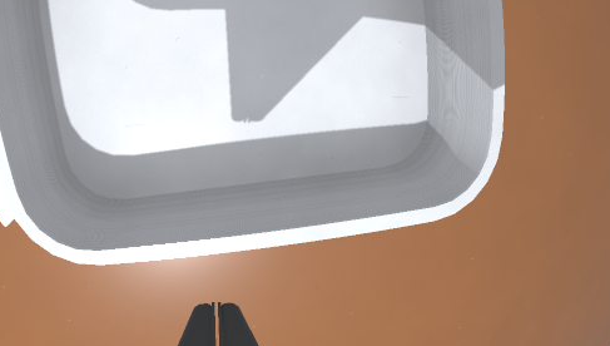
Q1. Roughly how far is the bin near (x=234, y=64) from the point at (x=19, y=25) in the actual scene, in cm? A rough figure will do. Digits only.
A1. 10

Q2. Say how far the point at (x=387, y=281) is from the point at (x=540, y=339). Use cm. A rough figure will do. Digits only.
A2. 23

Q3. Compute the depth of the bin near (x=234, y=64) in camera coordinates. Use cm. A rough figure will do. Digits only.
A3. 16

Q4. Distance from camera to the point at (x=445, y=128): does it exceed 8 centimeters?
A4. yep

